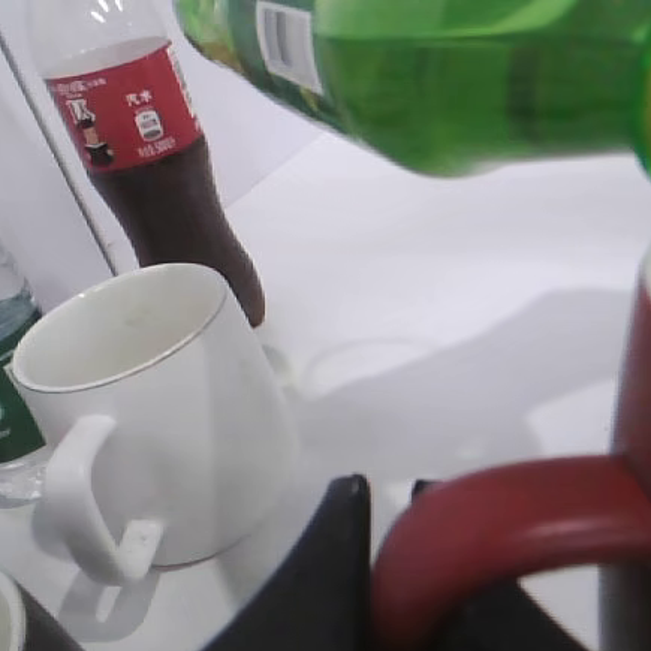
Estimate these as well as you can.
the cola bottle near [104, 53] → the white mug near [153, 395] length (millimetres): 175
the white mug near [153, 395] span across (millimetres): 89
